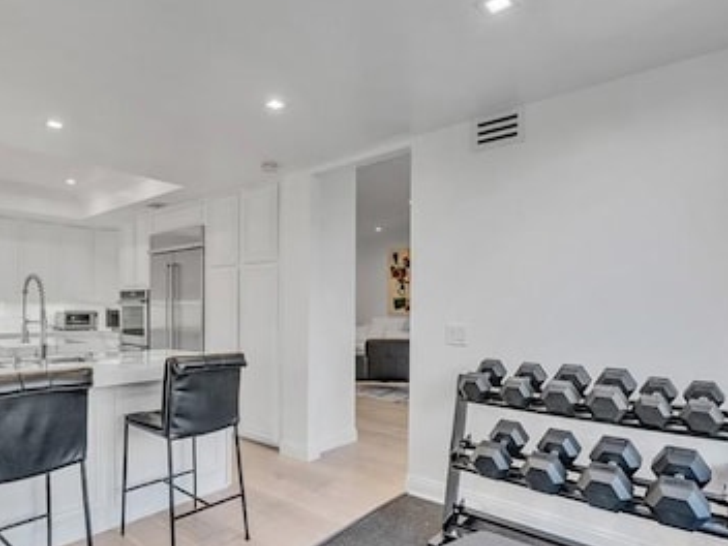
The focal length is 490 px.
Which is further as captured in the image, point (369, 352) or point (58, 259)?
point (369, 352)

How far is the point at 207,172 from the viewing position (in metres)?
4.07

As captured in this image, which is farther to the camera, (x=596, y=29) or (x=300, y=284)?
(x=300, y=284)

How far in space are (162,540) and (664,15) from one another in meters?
3.42

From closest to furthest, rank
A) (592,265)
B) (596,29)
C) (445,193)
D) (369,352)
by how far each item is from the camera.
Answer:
(596,29)
(592,265)
(445,193)
(369,352)

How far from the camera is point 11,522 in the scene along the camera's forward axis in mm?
2149

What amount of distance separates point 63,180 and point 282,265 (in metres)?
2.79

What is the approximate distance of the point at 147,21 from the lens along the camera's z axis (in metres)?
2.00

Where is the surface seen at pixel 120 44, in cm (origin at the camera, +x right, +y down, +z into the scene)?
(-110, -101, 215)

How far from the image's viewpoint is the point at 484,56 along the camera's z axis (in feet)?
8.11

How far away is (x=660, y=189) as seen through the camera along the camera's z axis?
262 centimetres

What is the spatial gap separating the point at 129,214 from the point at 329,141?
3.27m

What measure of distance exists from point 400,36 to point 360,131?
112cm

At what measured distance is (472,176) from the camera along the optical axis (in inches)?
127

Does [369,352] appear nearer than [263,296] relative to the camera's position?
No

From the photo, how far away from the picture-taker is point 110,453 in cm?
257

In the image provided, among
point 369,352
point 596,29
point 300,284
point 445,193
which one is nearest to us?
point 596,29

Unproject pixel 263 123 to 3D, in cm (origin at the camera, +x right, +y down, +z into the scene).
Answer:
(-66, -94, 312)

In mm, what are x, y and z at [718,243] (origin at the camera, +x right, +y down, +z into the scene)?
(1595, -120, 2460)

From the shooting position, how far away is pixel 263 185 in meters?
4.41

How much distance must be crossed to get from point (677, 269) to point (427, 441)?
68.3 inches

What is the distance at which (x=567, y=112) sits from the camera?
9.55 feet

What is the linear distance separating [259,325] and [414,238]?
1.77m
